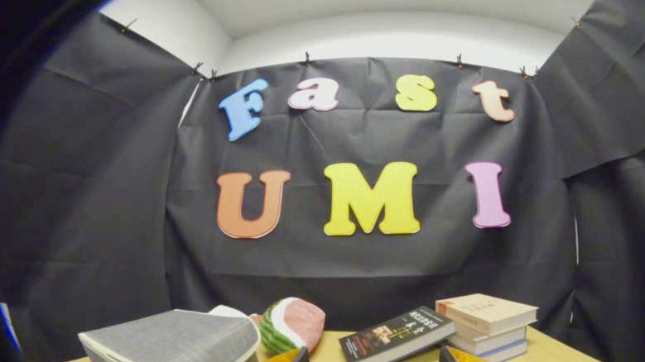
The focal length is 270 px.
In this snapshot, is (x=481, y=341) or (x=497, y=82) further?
(x=497, y=82)

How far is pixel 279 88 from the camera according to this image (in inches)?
50.35

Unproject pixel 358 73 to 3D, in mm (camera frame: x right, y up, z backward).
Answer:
(138, 613, -1211)

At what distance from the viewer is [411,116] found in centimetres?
108.0

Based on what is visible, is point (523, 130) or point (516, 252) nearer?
point (516, 252)

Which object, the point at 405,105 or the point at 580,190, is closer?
the point at 580,190

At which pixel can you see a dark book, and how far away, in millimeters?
[397,337], 471 millimeters

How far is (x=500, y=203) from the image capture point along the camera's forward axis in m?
0.859

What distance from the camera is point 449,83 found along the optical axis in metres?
1.111

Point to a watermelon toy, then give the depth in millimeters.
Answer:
[292,324], 540 millimeters

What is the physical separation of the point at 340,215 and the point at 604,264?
104.6 centimetres

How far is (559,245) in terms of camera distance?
70.8 centimetres

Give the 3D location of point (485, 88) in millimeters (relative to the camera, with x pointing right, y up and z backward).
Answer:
(725, 563, -1037)

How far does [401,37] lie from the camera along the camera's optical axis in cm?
130.2

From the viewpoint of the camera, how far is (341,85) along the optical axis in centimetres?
120.7

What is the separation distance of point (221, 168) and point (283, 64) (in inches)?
28.31

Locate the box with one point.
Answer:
[170, 352]

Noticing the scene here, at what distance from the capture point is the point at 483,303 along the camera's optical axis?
19.82 inches

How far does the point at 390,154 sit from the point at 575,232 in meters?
0.869

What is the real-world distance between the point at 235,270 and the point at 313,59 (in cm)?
123.0
